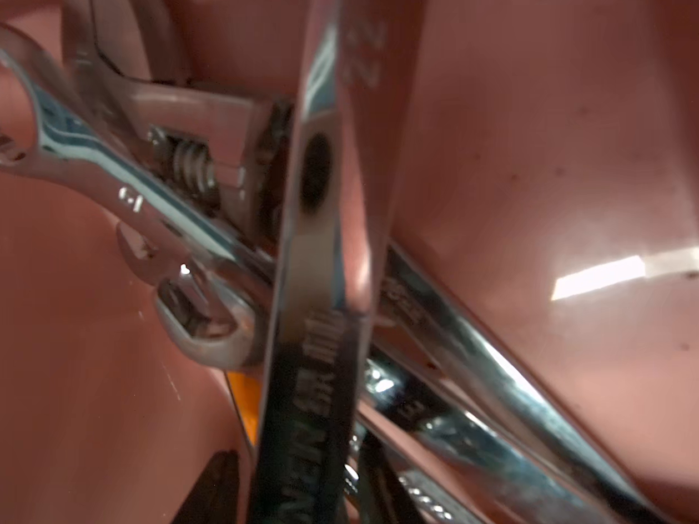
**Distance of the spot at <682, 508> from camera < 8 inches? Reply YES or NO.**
YES

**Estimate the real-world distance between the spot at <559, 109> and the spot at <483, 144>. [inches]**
Taking depth into account, the spot at <559, 109> and the spot at <483, 144> are 0.5 inches apart.

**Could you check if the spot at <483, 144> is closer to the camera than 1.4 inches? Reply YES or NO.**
NO

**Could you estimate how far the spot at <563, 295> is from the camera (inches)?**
The z-distance from the camera to the spot at <563, 295> is 3.6 inches.

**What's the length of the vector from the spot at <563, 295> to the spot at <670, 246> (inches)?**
The real-world distance between the spot at <563, 295> and the spot at <670, 246> is approximately 0.8 inches.

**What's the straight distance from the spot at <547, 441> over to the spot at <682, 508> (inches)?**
The distance of the spot at <547, 441> from the spot at <682, 508> is about 1.5 inches.

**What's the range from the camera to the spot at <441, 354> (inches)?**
The distance from the camera to the spot at <441, 354> comes out to 3.8 inches.

